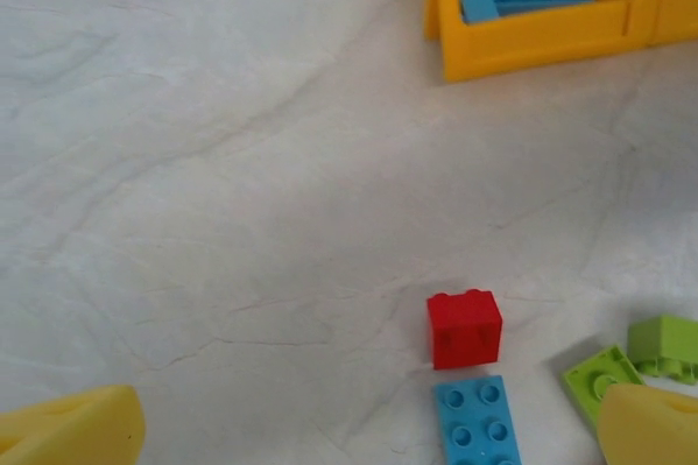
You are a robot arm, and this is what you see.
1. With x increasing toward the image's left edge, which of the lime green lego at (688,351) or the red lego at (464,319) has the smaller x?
The lime green lego
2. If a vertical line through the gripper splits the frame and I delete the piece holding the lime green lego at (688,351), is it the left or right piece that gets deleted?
Right
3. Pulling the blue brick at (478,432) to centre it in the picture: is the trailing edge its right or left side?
Right
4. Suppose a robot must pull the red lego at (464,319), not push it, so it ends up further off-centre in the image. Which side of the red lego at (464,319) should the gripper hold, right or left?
Right
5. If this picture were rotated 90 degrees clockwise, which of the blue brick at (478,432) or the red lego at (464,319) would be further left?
The blue brick
